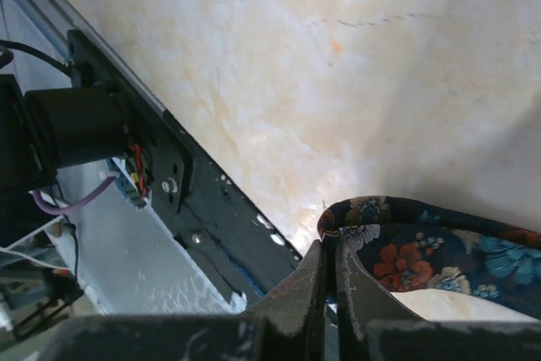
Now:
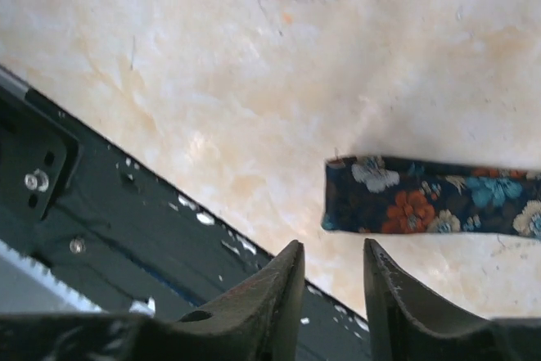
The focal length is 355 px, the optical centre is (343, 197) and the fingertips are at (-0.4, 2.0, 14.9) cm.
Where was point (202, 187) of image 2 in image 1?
[274, 210]
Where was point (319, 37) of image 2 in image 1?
[369, 67]
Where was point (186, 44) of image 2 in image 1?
[253, 75]
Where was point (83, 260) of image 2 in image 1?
[202, 249]
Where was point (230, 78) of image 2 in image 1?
[287, 109]
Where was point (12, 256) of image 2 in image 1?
[169, 234]
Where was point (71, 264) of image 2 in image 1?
[196, 250]
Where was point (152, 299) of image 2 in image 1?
[244, 293]
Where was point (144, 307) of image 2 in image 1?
[239, 297]
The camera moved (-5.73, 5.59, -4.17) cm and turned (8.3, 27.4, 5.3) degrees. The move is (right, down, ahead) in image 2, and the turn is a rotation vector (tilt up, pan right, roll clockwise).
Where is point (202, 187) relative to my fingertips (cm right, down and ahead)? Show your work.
Match in image 1: (274, 210)
Lens distortion: small
Corrected for the turn = (274, 210) rotated by (-8.3, -27.4, -5.3) degrees = (63, 291)
Disparity in x = 63 - 202 = -139 px
Pixels from centre = 63 - 343 = -280 px
Depth = (focal length * move right - pixels from centre * move ahead) / disparity = (355 * (-5.73) - (-280) * (-4.17)) / (-139) = (-2034.15 - 1167.6) / (-139) = -3201.75 / (-139) = 23.0 cm
Right of the camera = (x - centre x) * depth / focal length = (202 - 343) * 23.0 / 355 = -9.1 cm
Down from the camera = (y - centre y) * depth / focal length = (187 - 197) * 23.0 / 355 = -0.6 cm
Offset = (right, down, depth) - fingertips = (-9.1, -0.6, 23.0) - (-0.4, 2.0, 14.9) = (-8.7, -2.6, 8.1) cm
Between the fingers? no
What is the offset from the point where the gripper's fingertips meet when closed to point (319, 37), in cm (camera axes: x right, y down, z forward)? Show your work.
Match in image 1: (369, 67)
Lens distortion: small
Corrected for the turn = (369, 67) rotated by (-8.3, -27.4, -5.3) degrees = (183, 121)
Disparity in x = 183 - 319 = -136 px
Pixels from centre = 183 - 343 = -160 px
Depth = (focal length * move right - pixels from centre * move ahead) / disparity = (355 * (-5.73) - (-160) * (-4.17)) / (-136) = (-2034.15 - 667.2) / (-136) = -2701.35 / (-136) = 19.9 cm
Right of the camera = (x - centre x) * depth / focal length = (319 - 343) * 19.9 / 355 = -1.3 cm
Down from the camera = (y - centre y) * depth / focal length = (37 - 197) * 19.9 / 355 = -9.0 cm
Offset = (right, down, depth) - fingertips = (-1.3, -9.0, 19.9) - (-0.4, 2.0, 14.9) = (-0.9, -11.0, 5.0) cm
Between the fingers? no
